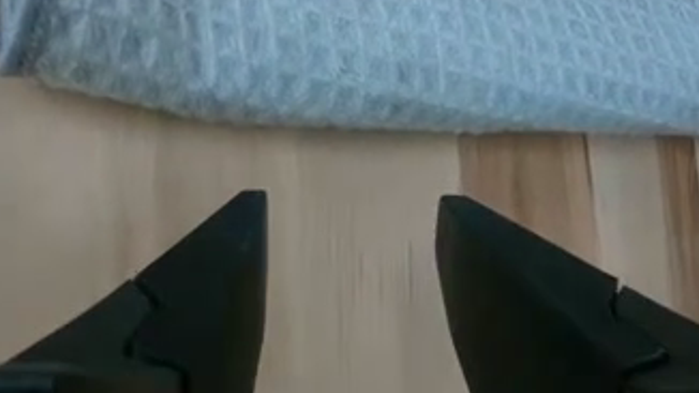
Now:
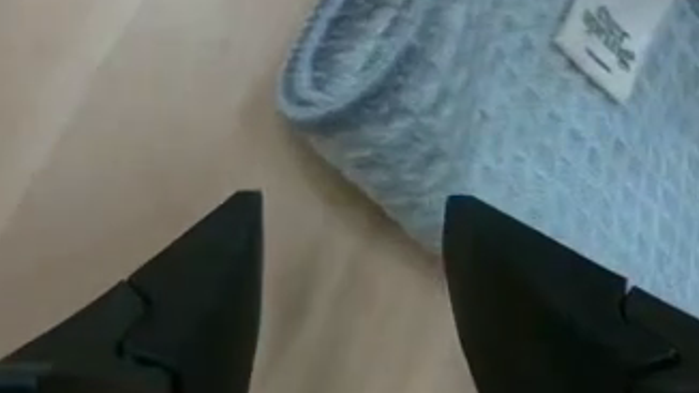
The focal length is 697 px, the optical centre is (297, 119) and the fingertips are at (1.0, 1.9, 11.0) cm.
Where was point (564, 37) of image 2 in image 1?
out of view
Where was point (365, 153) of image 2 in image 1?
[73, 66]
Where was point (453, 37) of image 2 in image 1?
out of view
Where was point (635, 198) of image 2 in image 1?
out of view
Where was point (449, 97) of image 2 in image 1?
out of view
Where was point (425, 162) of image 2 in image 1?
[133, 47]
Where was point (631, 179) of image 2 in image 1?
out of view
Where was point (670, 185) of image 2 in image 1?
out of view
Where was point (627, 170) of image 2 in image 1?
out of view
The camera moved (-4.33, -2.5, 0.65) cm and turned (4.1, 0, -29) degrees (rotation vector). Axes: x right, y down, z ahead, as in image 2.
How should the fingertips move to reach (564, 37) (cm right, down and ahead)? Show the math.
Same point in image 1: out of view, so can't triangulate
Depth by eye ≈ 14.6 cm
Right of the camera = (x − centre x) × depth ÷ focal length = (564 − 297) × 14.6 ÷ 697 = 5.6 cm
Down from the camera = (y − centre y) × depth ÷ focal length = (37 − 119) × 14.6 ÷ 697 = -1.7 cm
From the fingertips = (right, down, depth) − fingertips = (5.6, -1.7, 14.6) − (1.0, 1.9, 11.0) = (4.6, -3.6, 3.6) cm
Between the fingers? no
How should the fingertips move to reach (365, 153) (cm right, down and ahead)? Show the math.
Same point in image 1: (73, 66)
Lens distortion: small
With the camera's turn undone = (73, 66) rotated by (-4.1, 0, 29) degrees = (116, 13)
Shift in x = 116 − 365 = -249 px
Pixels from centre = 116 − 297 = -181 px
Depth = (focal length × move right − pixels from centre × move ahead) ÷ shift = (697 × (-4.33) − (-181) × 0.65) ÷ (-249) = (-3018.01 − (-117.65)) ÷ (-249) = -2900.36 ÷ (-249) = 11.6 cm
Right of the camera = (x − centre x) × depth ÷ focal length = (365 − 297) × 11.6 ÷ 697 = 1.1 cm
Down from the camera = (y − centre y) × depth ÷ focal length = (153 − 119) × 11.6 ÷ 697 = 0.6 cm
From the fingertips = (right, down, depth) − fingertips = (1.1, 0.6, 11.6) − (1.0, 1.9, 11.0) = (0.1, -1.3, 0.6) cm
Between the fingers? maybe
